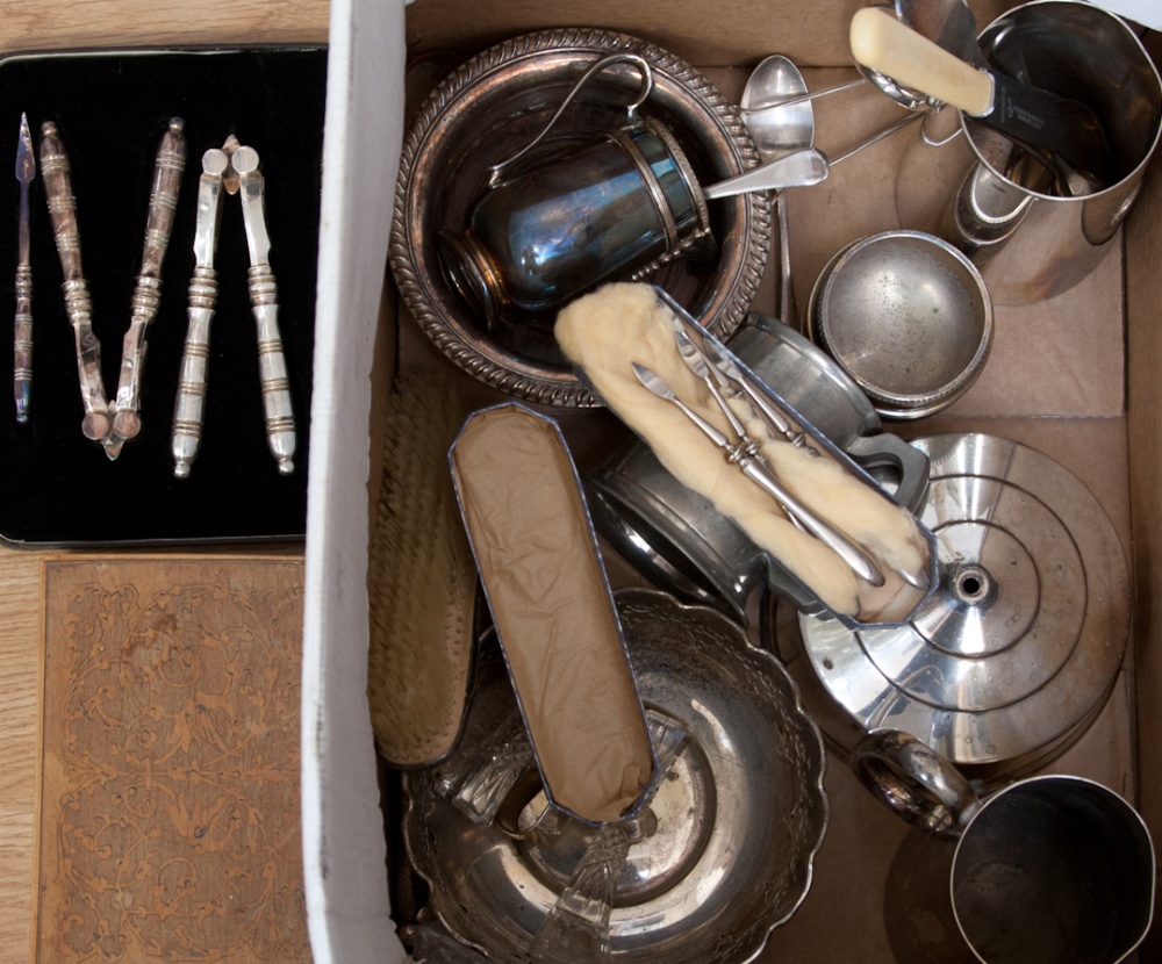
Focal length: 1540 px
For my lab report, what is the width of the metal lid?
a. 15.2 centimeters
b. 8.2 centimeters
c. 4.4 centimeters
a.
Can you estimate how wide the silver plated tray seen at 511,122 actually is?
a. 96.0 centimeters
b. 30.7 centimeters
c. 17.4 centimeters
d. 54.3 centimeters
c.
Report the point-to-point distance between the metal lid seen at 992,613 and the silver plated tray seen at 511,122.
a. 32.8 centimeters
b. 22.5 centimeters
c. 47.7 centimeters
a.
